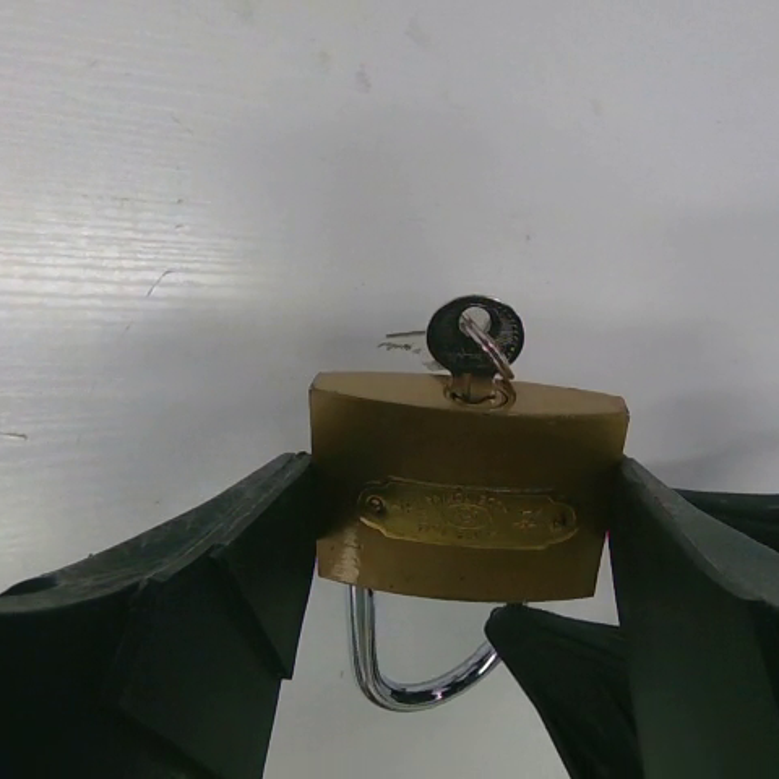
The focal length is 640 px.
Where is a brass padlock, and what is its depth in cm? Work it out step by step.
Location: (468, 479)
Endpoints: (312, 448), (622, 448)
Apparent size = 622 - 312 = 310 px
True size ≈ 6.6 cm
Distance from the camera = focal length * true size / apparent size = 640 * 6.6 / 310 = 13.6 cm
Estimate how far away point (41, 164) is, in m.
0.21
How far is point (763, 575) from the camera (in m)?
0.08
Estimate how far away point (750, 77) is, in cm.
32.7
